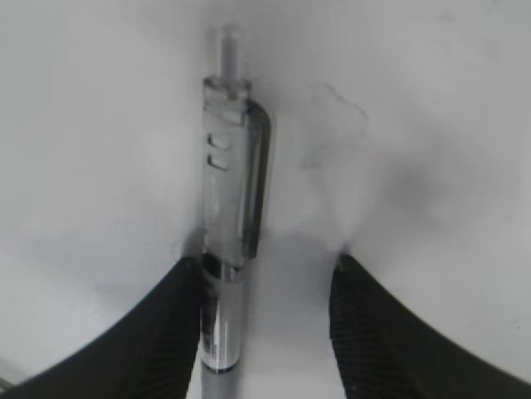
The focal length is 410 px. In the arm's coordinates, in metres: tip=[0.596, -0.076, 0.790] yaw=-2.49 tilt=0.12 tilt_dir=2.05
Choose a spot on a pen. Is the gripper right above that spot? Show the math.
Pen: pixel (230, 242)
Where the gripper would land: (262, 269)
Offset right in the image ≈ -0.009 m
Offset up in the image ≈ 0.017 m
Image right, in the arm's axes = (cos(yaw), sin(yaw)) = (cos(-2.49), sin(-2.49)) = (-0.795, -0.606)
Image up, in the arm's axes = (-sin(yaw), cos(yaw)) = (0.606, -0.795)
Move = offset right × image right + offset up × image up = -0.009 × (-0.795, -0.606) + 0.017 × (0.606, -0.795) = (0.017, -0.008) m
Target = tip + move = (0.596, -0.076) + (0.017, -0.008) = (0.613, -0.084) m
Distance to move = √(0.017² + (-0.008)²) = 0.019 m
Lined up (within 0.02 m)? 0.019 < 0.02, so yes
